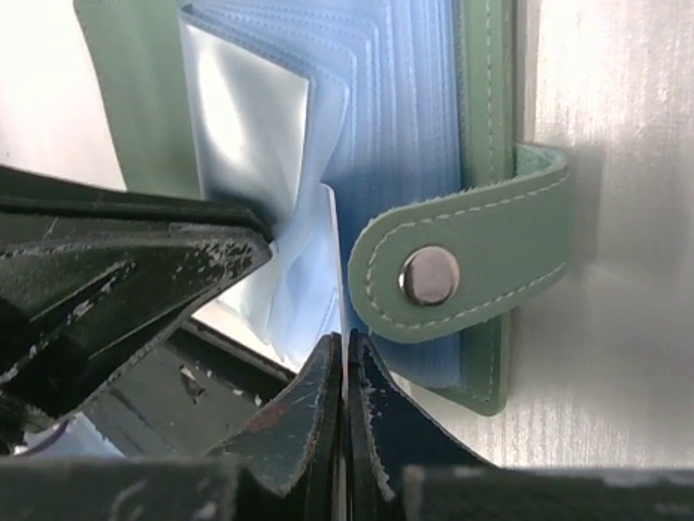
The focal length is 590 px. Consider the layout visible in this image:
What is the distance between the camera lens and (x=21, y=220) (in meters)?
0.145

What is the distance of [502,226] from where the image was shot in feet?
0.324

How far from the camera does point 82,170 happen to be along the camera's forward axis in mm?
297

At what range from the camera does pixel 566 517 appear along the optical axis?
3.1 cm

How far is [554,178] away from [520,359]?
0.044 metres

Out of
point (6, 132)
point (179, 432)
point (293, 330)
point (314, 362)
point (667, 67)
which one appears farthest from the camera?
point (6, 132)

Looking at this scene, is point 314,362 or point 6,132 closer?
point 314,362

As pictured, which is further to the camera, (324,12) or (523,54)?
(324,12)

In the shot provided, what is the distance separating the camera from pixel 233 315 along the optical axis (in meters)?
0.220

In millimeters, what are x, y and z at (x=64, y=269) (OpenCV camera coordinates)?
(-73, 2, 152)

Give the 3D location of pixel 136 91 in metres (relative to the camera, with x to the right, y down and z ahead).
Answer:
(-0.075, -0.060, 0.210)

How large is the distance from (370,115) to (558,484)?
10.6 centimetres

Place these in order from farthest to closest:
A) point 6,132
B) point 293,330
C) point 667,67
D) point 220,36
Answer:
point 6,132 → point 293,330 → point 220,36 → point 667,67

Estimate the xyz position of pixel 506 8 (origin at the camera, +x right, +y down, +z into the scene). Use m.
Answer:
(0.028, -0.044, 0.102)

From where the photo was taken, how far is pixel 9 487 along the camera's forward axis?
1.29 inches

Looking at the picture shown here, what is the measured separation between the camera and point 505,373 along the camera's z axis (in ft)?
0.420

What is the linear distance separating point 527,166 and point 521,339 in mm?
38

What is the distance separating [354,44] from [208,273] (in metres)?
0.076

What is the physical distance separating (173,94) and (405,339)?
0.131 metres

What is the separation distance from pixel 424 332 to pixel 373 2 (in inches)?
2.65

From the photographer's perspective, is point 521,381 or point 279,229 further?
point 279,229

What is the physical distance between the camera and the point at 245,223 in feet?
0.543

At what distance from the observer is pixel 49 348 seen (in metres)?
0.163
